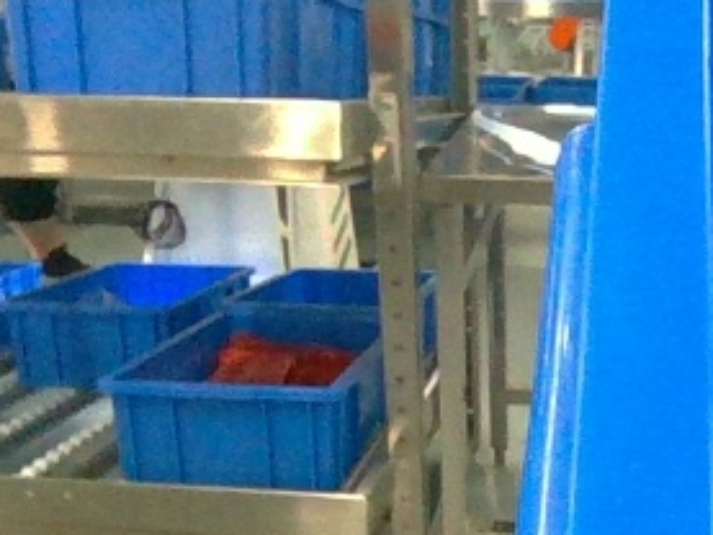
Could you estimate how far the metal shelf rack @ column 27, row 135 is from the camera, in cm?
140.7 cm
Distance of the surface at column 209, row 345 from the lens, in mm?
1875 mm
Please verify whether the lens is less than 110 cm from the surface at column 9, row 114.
No
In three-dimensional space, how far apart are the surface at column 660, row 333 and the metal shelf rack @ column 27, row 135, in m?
1.379 m
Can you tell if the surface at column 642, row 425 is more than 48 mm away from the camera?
Yes
